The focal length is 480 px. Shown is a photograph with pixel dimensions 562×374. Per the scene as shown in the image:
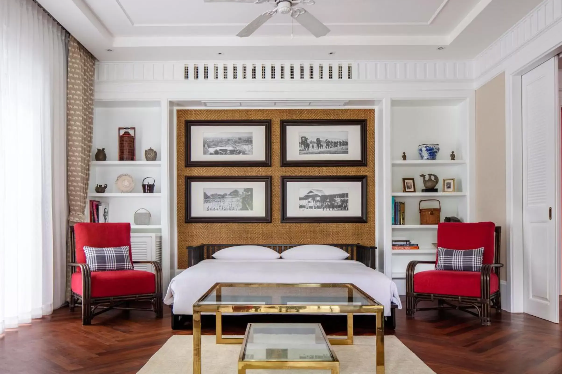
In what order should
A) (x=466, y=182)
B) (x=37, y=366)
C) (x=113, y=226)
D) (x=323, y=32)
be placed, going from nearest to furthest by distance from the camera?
1. (x=37, y=366)
2. (x=323, y=32)
3. (x=113, y=226)
4. (x=466, y=182)

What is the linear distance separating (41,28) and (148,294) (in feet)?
8.88

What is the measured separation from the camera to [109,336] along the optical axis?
3788 millimetres

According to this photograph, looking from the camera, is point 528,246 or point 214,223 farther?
point 214,223

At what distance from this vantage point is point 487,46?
5218mm

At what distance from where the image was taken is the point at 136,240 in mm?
5495

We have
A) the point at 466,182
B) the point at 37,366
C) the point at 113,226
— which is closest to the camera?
the point at 37,366

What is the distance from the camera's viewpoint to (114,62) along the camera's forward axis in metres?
5.64

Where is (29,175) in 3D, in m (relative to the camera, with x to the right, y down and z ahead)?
(-2.29, -0.10, 4.34)

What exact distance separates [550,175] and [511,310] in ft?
4.65

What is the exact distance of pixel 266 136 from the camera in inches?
233

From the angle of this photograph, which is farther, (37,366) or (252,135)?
(252,135)

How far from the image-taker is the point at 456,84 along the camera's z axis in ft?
18.6

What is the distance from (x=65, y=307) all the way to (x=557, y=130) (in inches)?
197

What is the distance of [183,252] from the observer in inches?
231

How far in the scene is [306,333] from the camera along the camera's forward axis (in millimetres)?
3107

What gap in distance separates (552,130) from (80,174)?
4676 mm

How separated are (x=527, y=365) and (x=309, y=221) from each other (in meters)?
3.16

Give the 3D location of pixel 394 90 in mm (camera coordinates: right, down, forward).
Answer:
(1350, -1145, 5652)

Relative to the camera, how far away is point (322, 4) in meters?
4.31

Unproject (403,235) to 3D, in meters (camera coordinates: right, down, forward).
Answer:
(1.52, 0.60, 5.96)

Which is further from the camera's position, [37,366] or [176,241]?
[176,241]

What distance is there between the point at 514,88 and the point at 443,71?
3.37 feet
